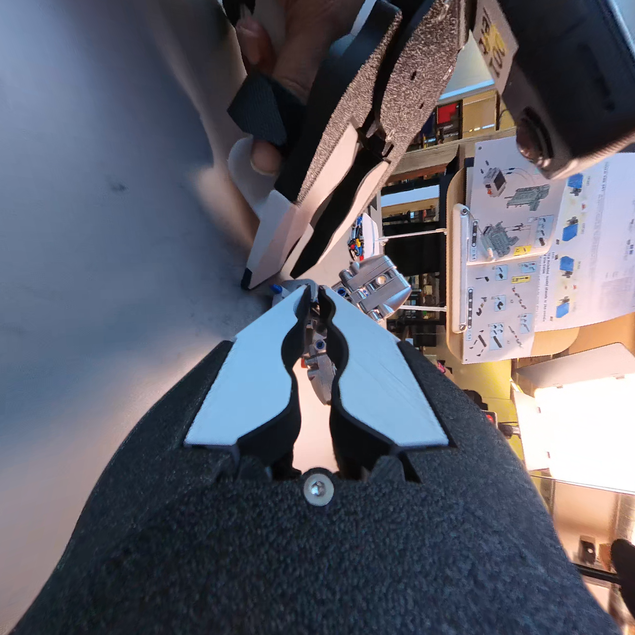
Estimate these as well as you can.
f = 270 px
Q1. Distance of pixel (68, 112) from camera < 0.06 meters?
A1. No.

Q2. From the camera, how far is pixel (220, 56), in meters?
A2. I'd estimate 0.155 meters.

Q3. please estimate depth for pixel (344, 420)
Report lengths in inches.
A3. The depth is 2.8 inches.

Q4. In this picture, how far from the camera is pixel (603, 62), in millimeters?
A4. Roughly 86 millimeters from the viewpoint.

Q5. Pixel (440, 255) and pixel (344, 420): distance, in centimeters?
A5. Roughly 232.5 centimeters.

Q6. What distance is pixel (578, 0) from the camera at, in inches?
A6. 3.4 inches.

